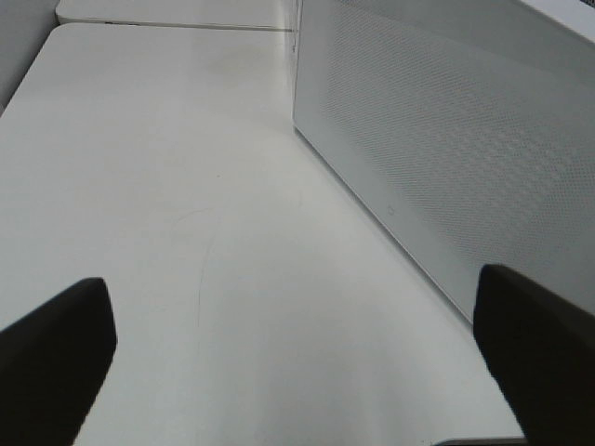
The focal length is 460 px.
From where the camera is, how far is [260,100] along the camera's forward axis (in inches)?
23.11

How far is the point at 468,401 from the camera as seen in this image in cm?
35.1

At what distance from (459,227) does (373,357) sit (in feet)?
0.41

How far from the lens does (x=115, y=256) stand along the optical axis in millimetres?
420

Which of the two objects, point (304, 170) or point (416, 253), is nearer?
point (416, 253)

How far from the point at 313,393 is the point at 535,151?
22.9cm

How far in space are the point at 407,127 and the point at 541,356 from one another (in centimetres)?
29.4

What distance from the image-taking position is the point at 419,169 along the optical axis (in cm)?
37.4

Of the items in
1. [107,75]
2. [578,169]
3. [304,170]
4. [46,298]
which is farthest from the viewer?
[107,75]

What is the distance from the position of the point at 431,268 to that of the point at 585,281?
0.14 metres

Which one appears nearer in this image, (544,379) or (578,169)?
(544,379)

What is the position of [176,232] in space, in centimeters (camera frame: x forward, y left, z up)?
(44.2, 11.5, -2.9)

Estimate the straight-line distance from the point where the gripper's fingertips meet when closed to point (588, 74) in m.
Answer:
0.21

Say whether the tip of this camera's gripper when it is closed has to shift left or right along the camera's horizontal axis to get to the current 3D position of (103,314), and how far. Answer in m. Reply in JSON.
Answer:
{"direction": "left", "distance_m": 0.048}

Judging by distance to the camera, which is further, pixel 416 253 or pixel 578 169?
pixel 416 253

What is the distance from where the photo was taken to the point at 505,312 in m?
0.11

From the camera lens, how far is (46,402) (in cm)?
9.1

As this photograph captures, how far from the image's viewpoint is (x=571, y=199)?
0.27 m

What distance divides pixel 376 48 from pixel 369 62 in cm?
1.5

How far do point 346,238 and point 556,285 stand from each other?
0.638ft

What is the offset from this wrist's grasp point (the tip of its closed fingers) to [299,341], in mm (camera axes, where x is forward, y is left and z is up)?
(254, -3, -82)

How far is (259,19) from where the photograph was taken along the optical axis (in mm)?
726

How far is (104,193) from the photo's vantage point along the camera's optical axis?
0.47 metres

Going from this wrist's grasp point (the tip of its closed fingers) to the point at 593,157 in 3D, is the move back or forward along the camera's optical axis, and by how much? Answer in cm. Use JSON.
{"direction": "forward", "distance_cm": 12.4}

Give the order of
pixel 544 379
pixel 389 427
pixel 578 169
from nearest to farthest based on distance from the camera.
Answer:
1. pixel 544 379
2. pixel 578 169
3. pixel 389 427

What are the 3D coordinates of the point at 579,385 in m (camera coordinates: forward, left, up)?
(0.083, -0.051, -0.033)

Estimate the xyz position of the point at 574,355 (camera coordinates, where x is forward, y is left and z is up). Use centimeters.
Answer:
(8.4, -5.1, -2.8)
